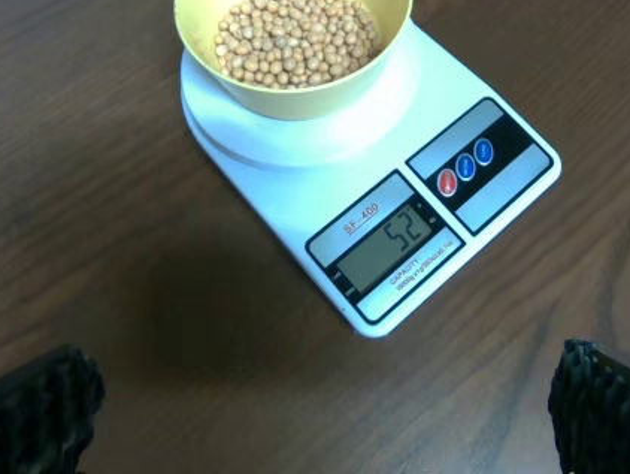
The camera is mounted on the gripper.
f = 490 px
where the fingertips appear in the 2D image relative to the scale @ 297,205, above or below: Below.
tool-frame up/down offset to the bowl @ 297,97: 2 centimetres up.
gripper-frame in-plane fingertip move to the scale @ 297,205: 2 centimetres left; 4 centimetres down.
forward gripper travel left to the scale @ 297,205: 16 centimetres.
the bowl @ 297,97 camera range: 22 centimetres.
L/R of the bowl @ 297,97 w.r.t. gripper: Left.
